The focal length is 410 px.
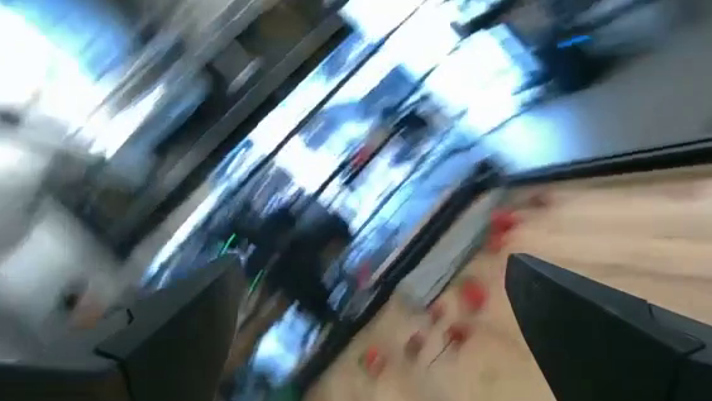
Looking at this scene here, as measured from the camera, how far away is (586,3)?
10.142 ft

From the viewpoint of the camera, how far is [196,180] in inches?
121.67

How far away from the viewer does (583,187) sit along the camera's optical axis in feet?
1.709

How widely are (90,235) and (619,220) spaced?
299.4cm

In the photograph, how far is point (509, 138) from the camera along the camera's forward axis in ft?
12.980

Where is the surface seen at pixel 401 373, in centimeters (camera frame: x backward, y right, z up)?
(-52.6, 5.8, -22.0)

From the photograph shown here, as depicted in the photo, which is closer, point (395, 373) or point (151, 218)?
point (395, 373)

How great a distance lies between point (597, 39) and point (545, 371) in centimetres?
382.4

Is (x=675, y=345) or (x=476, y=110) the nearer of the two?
(x=675, y=345)

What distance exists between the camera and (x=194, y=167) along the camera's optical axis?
3102mm

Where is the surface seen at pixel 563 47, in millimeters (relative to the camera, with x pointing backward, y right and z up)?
(-3331, 1661, 1226)

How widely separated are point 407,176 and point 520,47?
155.6cm

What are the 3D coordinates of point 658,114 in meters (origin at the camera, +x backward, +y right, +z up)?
(-2.256, 1.635, 0.465)

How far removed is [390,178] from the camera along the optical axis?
4218 mm

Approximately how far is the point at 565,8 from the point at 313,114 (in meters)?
2.174

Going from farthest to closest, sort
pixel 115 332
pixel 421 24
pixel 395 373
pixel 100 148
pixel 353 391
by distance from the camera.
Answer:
pixel 421 24 → pixel 100 148 → pixel 353 391 → pixel 395 373 → pixel 115 332

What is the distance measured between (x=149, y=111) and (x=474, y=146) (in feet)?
10.032

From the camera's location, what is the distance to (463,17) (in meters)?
3.428

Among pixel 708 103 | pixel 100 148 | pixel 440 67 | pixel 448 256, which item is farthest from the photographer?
pixel 440 67

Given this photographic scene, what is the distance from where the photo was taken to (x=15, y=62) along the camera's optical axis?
2.317 metres

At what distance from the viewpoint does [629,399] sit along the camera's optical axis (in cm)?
7.2

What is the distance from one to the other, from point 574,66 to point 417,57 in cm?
127.1

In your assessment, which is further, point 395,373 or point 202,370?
point 395,373
